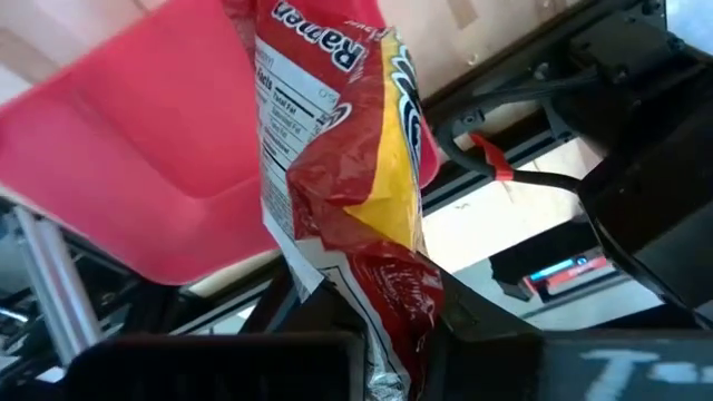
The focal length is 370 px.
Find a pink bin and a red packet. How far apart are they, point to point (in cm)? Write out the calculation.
Pink bin: at (123, 145), depth ≈ 22.3 cm
Red packet: at (347, 191), depth ≈ 7.4 cm
Gap in the image plane ≈ 14.5 cm
Depth gap = 22.3 - 7.4 = 14.9 cm
Total distance = √(gap in the image plane² + depth gap²) = √(14.5² + 14.9²) = 20.8 cm
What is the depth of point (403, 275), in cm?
6.9
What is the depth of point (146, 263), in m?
0.207
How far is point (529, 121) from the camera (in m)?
0.232
